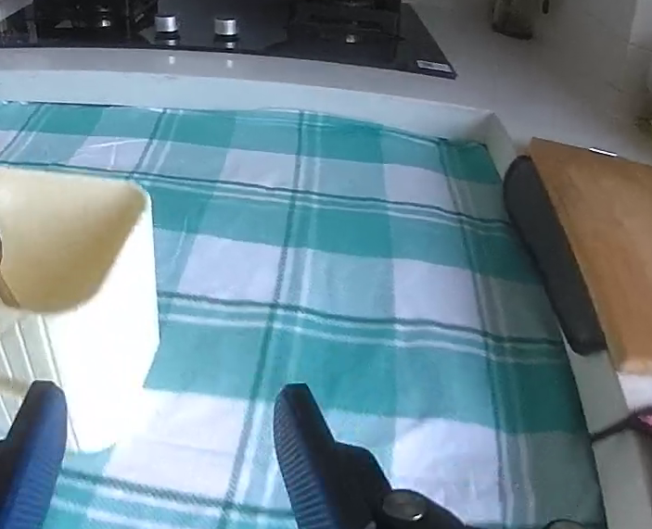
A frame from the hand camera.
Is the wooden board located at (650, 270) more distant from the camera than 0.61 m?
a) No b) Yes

a

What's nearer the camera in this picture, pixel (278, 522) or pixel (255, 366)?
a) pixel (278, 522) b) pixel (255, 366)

a

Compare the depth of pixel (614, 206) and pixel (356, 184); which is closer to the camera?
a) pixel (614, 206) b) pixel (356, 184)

a

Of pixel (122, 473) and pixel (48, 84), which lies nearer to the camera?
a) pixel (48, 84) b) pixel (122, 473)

b

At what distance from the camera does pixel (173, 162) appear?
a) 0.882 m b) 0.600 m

b

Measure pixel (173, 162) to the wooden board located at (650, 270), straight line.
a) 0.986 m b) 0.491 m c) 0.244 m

b

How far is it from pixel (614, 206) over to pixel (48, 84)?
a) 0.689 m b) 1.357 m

a

